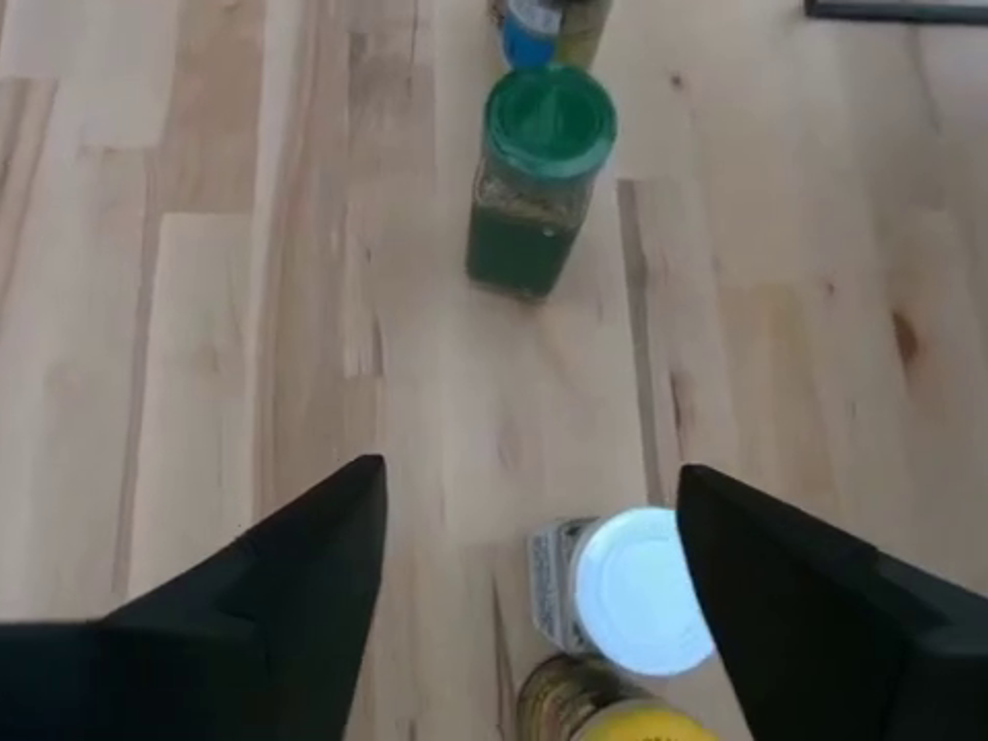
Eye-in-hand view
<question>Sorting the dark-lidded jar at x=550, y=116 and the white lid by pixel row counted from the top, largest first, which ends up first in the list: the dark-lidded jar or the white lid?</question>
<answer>The white lid.</answer>
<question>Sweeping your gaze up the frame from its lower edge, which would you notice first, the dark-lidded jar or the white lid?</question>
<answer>The white lid.</answer>
